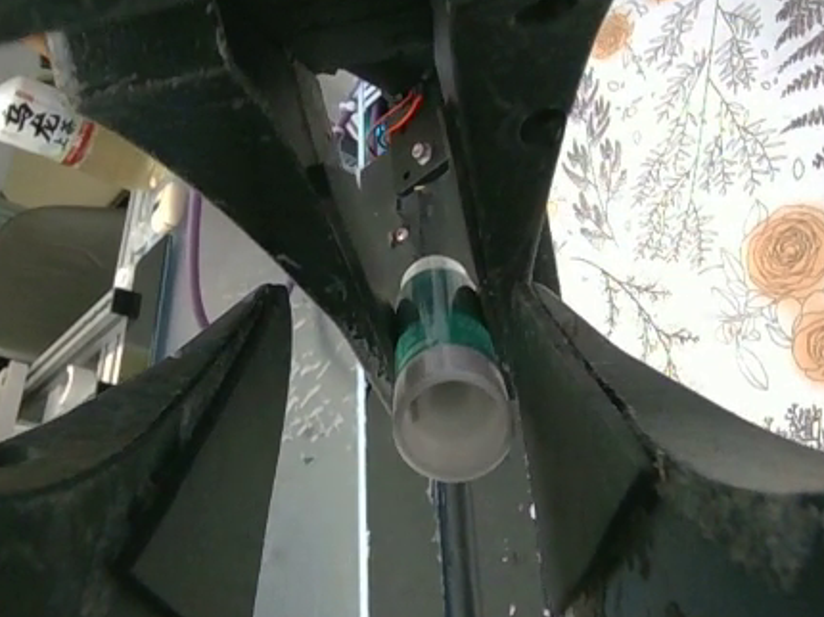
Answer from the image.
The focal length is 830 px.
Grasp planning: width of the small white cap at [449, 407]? Roughly 1.9 cm.
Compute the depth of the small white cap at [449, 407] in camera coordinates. The camera is 13.4 cm from the small white cap at [449, 407].
